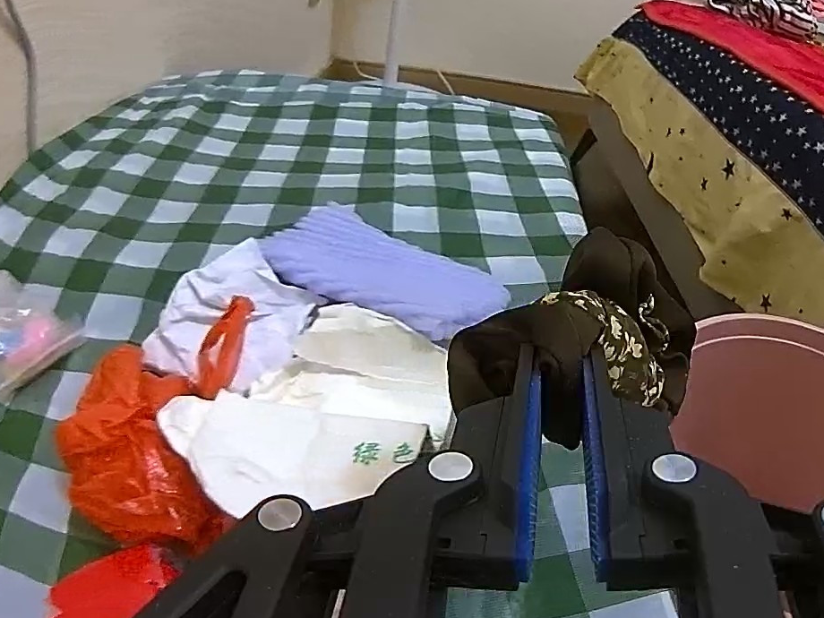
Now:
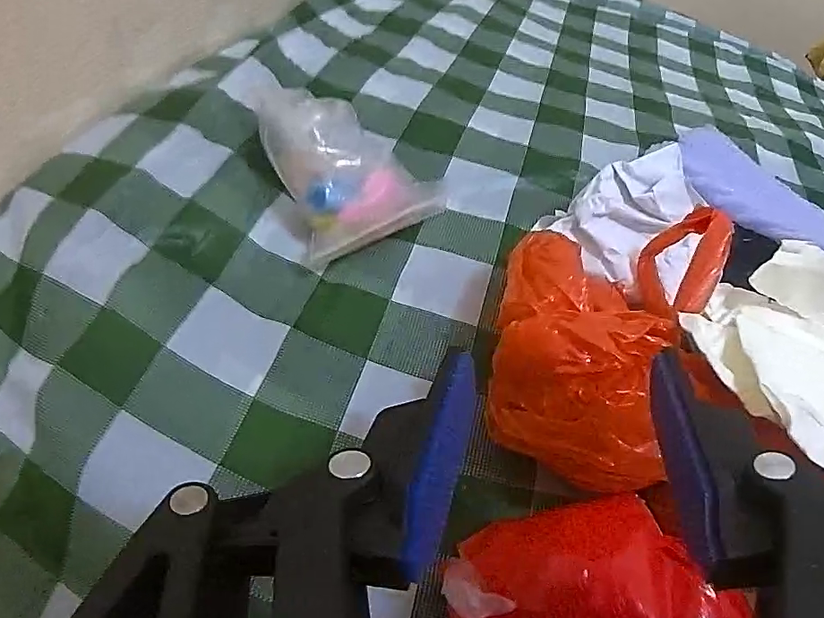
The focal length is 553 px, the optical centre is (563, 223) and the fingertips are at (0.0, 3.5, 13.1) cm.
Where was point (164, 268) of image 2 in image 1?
out of view
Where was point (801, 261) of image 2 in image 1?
[339, 324]
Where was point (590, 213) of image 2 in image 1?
[169, 321]
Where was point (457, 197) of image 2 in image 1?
[97, 326]
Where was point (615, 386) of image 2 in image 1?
[114, 459]
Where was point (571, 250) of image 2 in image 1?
[134, 357]
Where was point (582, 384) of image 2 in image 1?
[93, 460]
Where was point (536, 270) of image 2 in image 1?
[105, 378]
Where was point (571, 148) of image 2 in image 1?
[195, 260]
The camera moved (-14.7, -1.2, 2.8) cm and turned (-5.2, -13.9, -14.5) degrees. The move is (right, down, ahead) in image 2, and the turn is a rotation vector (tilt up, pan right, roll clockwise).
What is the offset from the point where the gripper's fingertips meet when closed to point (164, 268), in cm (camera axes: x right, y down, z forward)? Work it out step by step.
Match in image 1: out of view, so can't triangulate
Depth ≈ 15.0 cm
Right of the camera ≈ -13.4 cm
Down from the camera ≈ 1.5 cm
Offset = (right, down, depth) - fingertips = (-13.4, 1.5, 15.0) - (0.0, 3.5, 13.1) = (-13.4, -2.0, 1.9) cm
Between the fingers? no
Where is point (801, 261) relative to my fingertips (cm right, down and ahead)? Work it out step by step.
Match in image 1: (339, 324)
Lens distortion: too large to triangulate
Depth ≈ 21.9 cm
Right of the camera ≈ 10.1 cm
Down from the camera ≈ 1.6 cm
Offset = (right, down, depth) - fingertips = (10.1, 1.6, 21.9) - (0.0, 3.5, 13.1) = (10.1, -1.9, 8.8) cm
Between the fingers? no
